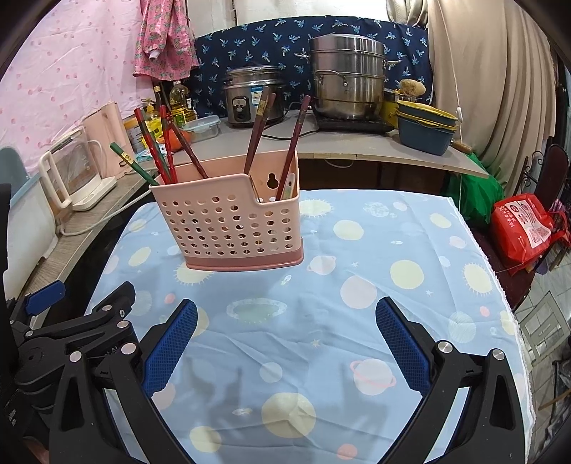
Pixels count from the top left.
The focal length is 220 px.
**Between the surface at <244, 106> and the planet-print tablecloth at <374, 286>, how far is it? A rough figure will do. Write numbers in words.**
seventy-nine centimetres

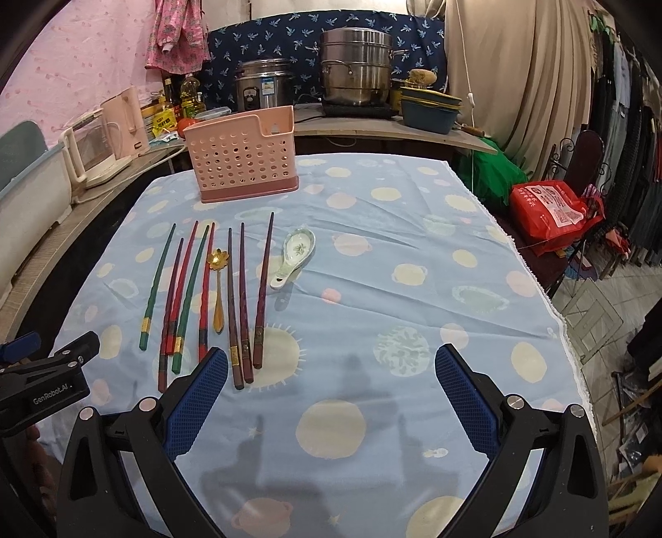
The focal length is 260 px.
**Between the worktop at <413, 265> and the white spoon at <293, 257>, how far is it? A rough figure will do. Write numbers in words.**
fourteen centimetres

